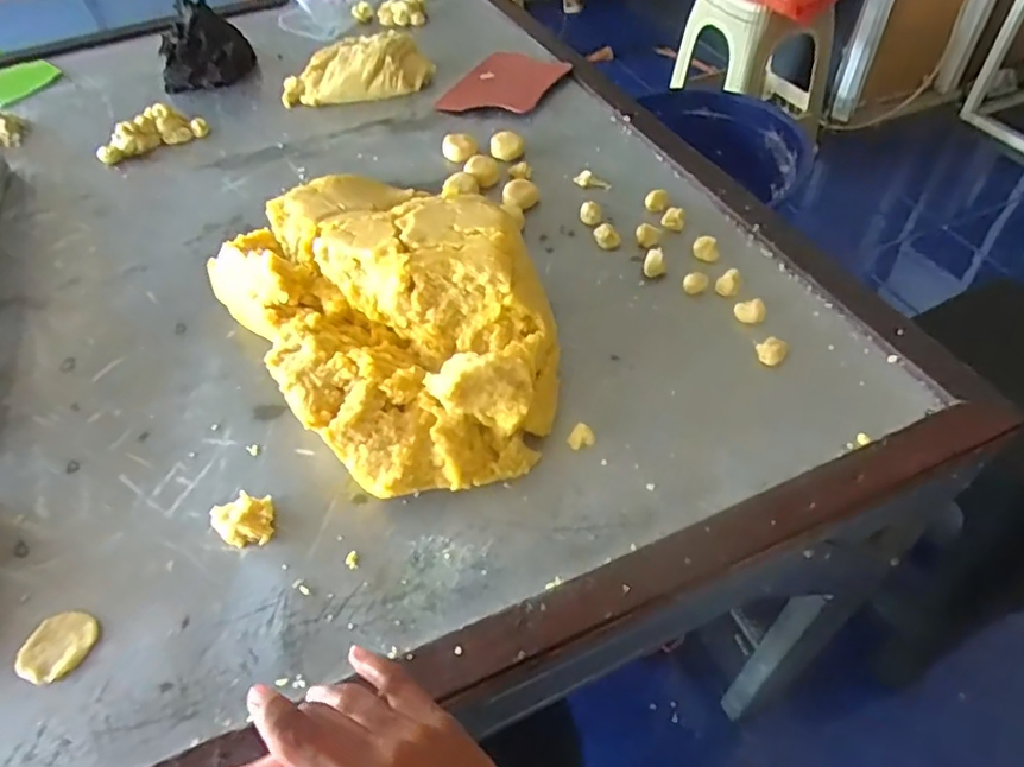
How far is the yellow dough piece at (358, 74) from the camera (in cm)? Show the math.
Opposite edges: (282, 92), (434, 67)
Real size ≈ 21.5 cm
Apparent size = √((434 - 282)² + (92 - 67)²) = 154 px
Focal length ≈ 670 px
Depth = focal length · real size / apparent size = 670 · 21.5 / 154 = 93.5 cm
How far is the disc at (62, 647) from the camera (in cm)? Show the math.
Opposite edges: (87, 613), (27, 681)
Real size ≈ 6.1 cm
Apparent size = √((87 - 27)² + (681 - 613)²) = 91 px
Depth = focal length · real size / apparent size = 670 · 6.1 / 91 = 44.9 cm
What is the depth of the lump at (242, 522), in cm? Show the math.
Opposite edges: (210, 519), (274, 519)
Real size ≈ 4.8 cm
Apparent size = 274 - 210 = 64 px
Depth = focal length · real size / apparent size = 670 · 4.8 / 64 = 50.2 cm
